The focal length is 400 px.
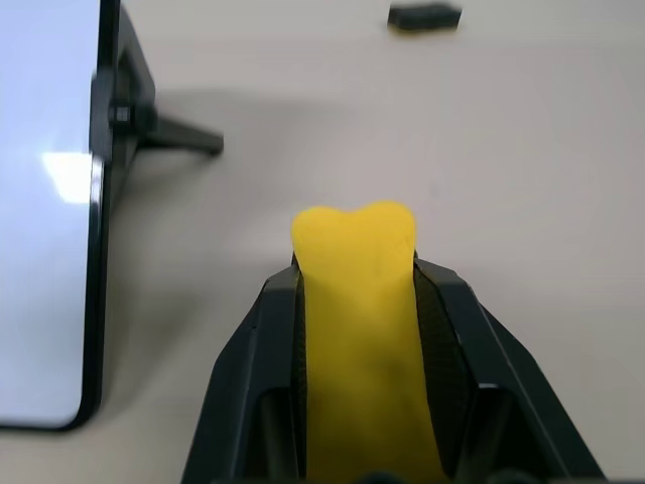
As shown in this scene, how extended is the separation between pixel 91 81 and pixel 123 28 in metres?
0.02

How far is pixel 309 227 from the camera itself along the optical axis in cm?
9.6

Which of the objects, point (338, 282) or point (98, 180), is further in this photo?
point (98, 180)

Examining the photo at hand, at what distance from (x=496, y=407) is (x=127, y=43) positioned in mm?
163

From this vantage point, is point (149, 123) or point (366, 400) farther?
point (149, 123)

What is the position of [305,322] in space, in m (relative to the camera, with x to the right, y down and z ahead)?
(-0.002, 0.017, 0.086)

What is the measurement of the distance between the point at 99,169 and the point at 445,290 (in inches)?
4.58

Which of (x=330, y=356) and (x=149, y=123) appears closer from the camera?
(x=330, y=356)

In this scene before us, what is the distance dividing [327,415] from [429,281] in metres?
0.04

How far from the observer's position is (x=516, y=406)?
59 mm

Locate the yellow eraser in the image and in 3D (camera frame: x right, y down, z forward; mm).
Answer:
[355,251], at (9, 2, 94)

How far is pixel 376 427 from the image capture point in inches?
3.10

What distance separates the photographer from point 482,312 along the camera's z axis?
0.231 feet

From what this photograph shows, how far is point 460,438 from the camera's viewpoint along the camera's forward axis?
64 mm

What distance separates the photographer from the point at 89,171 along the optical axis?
131mm

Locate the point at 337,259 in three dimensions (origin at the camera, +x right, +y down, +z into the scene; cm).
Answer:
(0.5, 0.4, 9.3)

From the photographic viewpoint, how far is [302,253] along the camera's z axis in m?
0.09

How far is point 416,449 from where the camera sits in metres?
0.07
